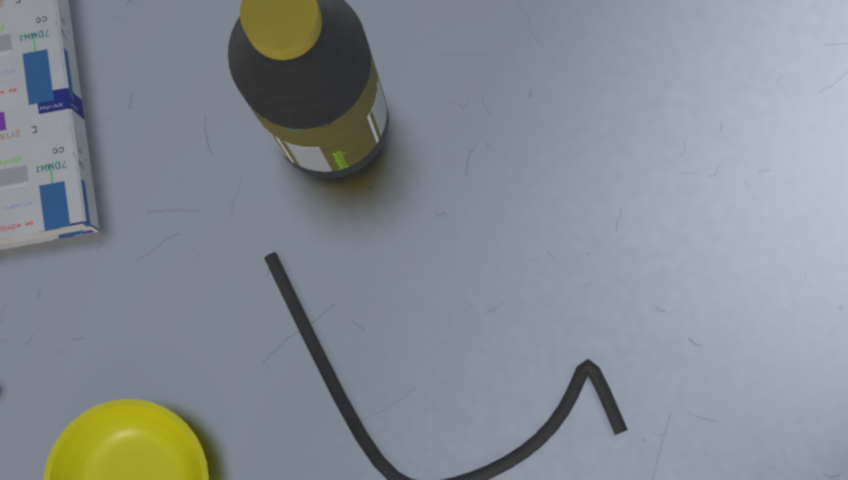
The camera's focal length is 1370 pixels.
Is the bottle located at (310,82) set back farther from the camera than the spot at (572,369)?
No

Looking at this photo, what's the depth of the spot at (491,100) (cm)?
67.7 cm

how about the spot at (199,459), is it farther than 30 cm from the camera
Yes

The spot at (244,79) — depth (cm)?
56.0 cm

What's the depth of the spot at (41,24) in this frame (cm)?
67.3 cm

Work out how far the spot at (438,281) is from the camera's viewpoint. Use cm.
66.2 cm

